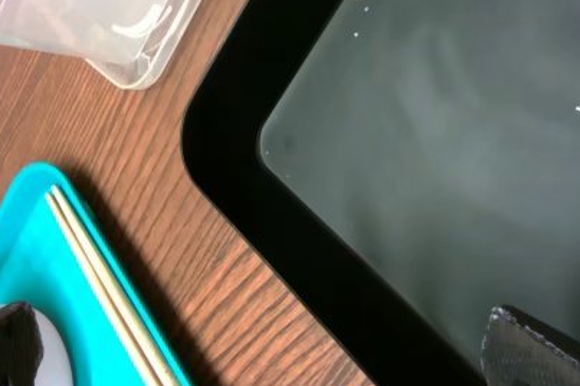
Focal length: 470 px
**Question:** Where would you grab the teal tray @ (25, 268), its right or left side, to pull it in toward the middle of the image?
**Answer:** right

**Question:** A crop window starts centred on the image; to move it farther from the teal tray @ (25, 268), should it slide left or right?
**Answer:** right

